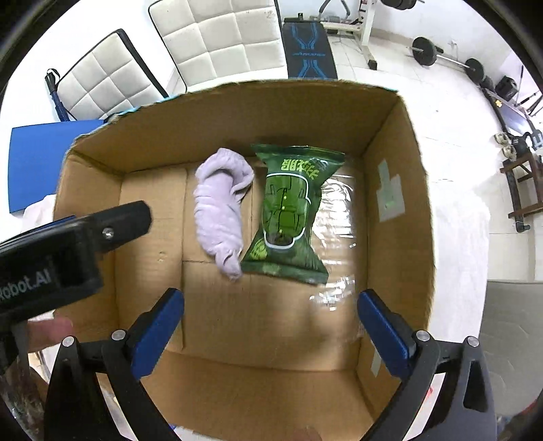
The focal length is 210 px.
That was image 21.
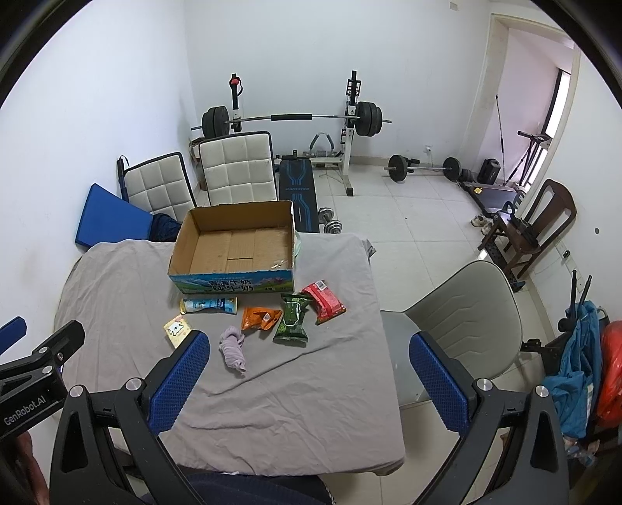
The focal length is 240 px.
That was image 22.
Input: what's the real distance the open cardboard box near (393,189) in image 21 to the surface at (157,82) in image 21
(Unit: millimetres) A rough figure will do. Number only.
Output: 851
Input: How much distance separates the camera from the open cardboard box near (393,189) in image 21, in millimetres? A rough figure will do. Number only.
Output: 142
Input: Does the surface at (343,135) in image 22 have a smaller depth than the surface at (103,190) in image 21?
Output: No.
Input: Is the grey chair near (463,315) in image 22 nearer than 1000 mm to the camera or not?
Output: Yes.
